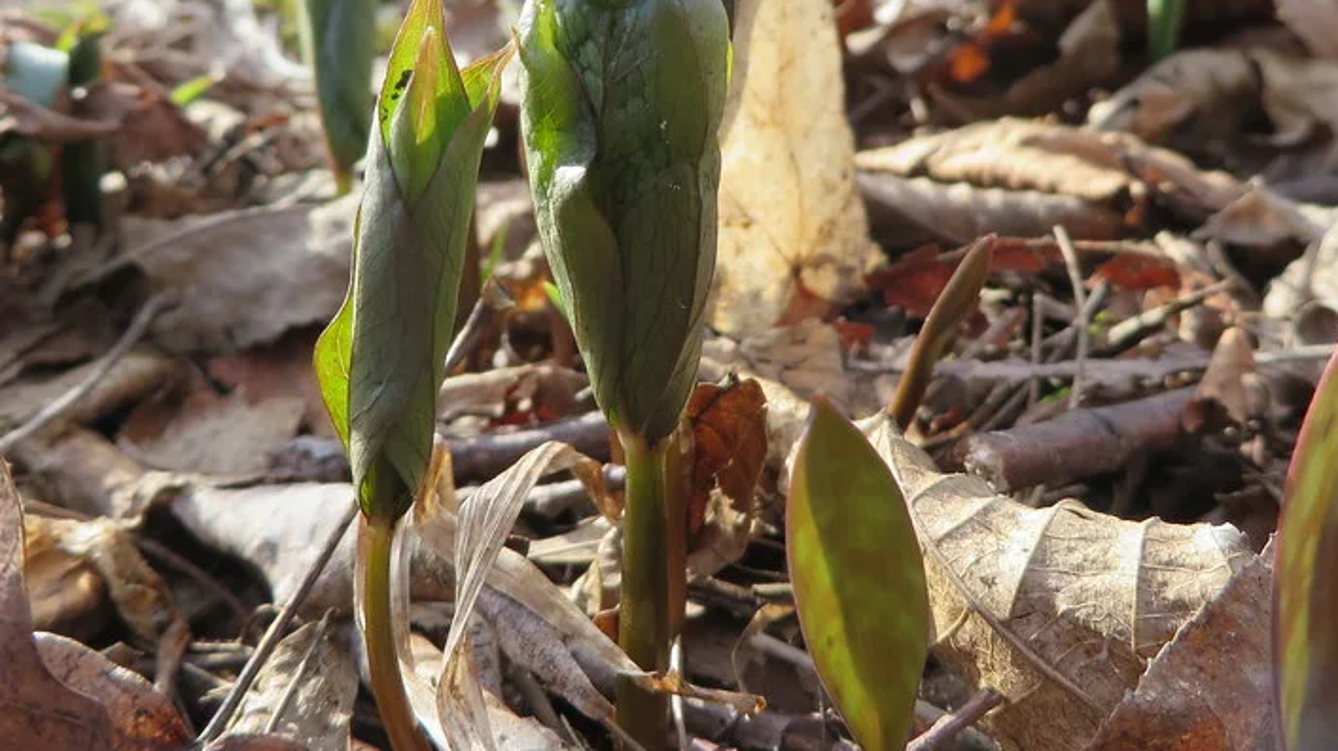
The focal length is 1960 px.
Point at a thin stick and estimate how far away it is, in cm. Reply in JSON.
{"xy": [273, 634], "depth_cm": 21.8}
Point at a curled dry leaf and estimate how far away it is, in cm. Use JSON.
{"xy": [790, 142], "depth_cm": 28.9}
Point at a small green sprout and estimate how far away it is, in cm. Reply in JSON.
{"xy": [627, 186], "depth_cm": 17.6}
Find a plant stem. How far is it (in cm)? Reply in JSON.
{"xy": [398, 698], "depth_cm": 19.5}
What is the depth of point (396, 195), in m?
0.175
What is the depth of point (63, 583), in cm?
24.9
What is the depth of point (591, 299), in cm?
17.9
